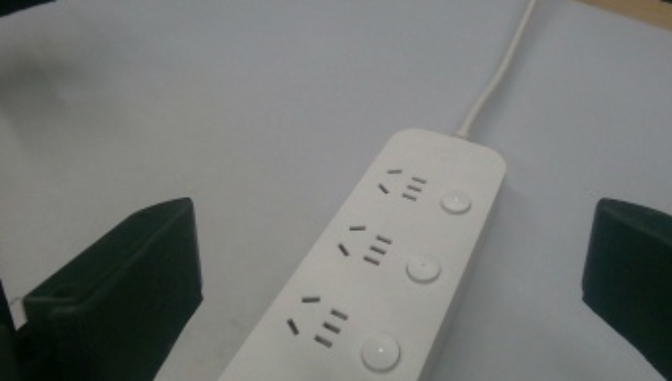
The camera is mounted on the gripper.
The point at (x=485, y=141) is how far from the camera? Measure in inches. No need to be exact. Roughly 11 in
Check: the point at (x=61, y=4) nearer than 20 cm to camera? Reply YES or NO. NO
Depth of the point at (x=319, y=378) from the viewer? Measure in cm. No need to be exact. Roughly 16 cm
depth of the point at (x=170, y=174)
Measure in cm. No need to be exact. Roughly 29 cm
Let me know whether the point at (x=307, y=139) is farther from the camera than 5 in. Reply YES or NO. YES
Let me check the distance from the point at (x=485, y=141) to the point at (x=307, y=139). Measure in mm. Roughly 121 mm
